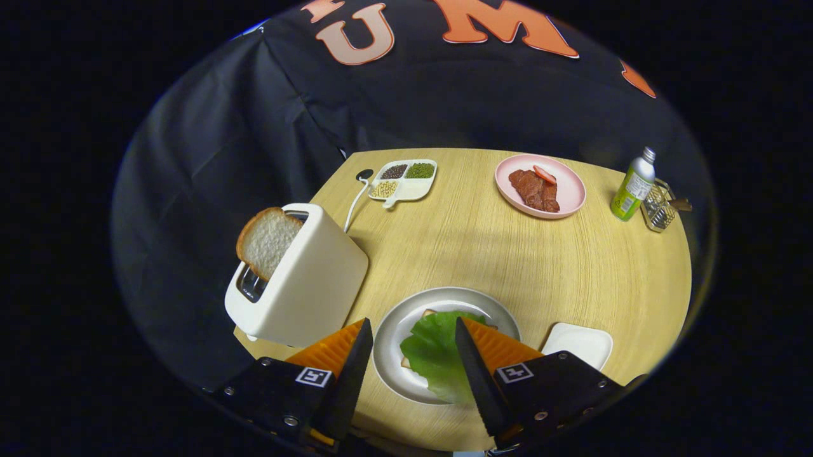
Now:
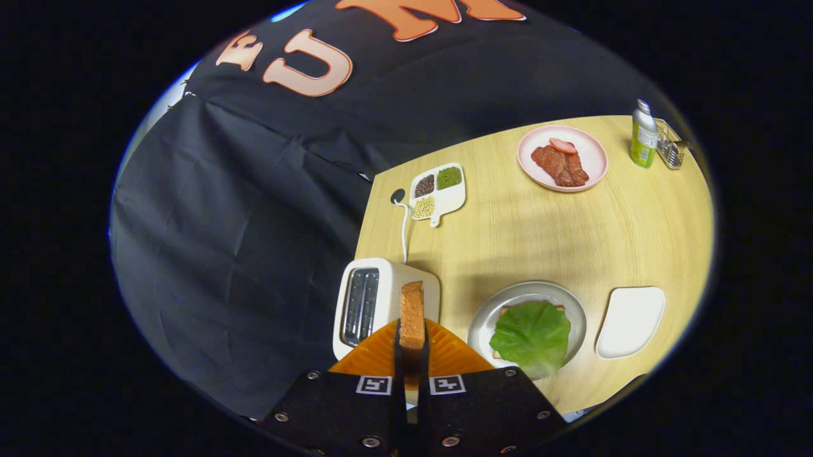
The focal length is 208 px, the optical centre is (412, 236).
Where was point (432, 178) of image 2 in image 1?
[404, 167]
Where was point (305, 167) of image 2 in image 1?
[296, 123]
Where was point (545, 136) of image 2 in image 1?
[531, 163]
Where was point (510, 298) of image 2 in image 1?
[439, 300]
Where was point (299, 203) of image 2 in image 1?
[271, 156]
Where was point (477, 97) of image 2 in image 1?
[486, 112]
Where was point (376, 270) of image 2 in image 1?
[306, 216]
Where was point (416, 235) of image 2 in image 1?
[365, 213]
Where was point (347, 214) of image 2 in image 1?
[309, 178]
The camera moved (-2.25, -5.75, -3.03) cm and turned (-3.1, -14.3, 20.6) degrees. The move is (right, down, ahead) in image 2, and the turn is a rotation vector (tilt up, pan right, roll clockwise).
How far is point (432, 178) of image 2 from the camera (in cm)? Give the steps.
In image 1: (404, 167)
Lens distortion: too large to triangulate
Depth: about 53.3 cm
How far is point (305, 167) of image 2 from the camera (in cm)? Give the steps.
In image 1: (296, 123)
Lens distortion: too large to triangulate
Depth: about 78.9 cm
